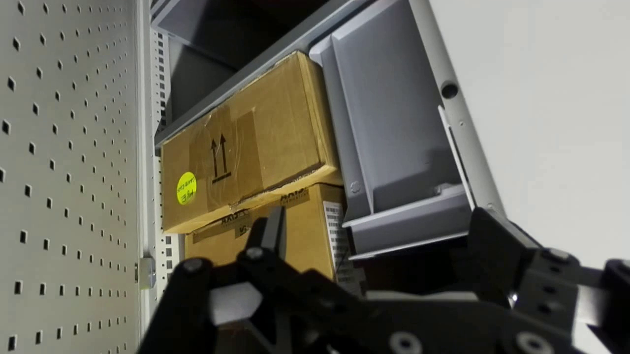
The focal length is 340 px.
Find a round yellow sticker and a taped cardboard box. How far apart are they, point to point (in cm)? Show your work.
Round yellow sticker: pixel (186, 187), depth ≈ 64.0 cm
Taped cardboard box: pixel (280, 133), depth ≈ 50.8 cm
Offset in the image plane ≈ 20.9 cm
Depth offset = 64.0 - 50.8 = 13.2 cm
Total distance = sqrt(offset in the image plane^2 + depth offset^2) = sqrt(20.9^2 + 13.2^2) = 24.7 cm
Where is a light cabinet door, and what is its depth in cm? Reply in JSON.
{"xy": [551, 107], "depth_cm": 25.6}
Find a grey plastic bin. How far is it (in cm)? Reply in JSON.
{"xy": [394, 98], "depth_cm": 40.7}
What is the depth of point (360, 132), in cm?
43.0
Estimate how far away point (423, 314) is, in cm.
8.4
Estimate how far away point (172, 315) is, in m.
0.086
